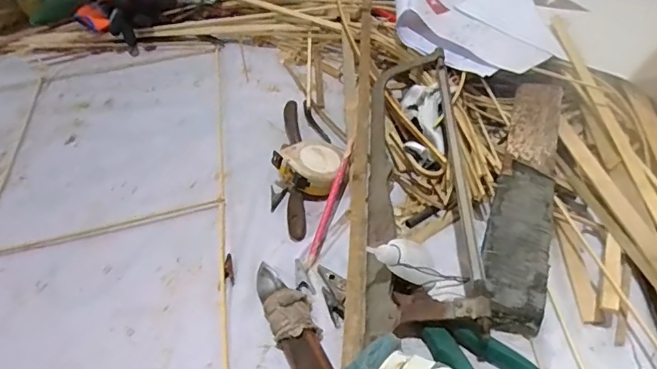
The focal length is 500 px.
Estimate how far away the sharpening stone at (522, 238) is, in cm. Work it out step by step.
Edges: (523, 163), (506, 332)
True span ≈ 15.6 cm
Apparent span = √((523 − 506)² + (332 − 163)²) = 170 px
Distance = focal length × true span ÷ apparent span = 500 × 15.6 ÷ 170 = 45.9 cm
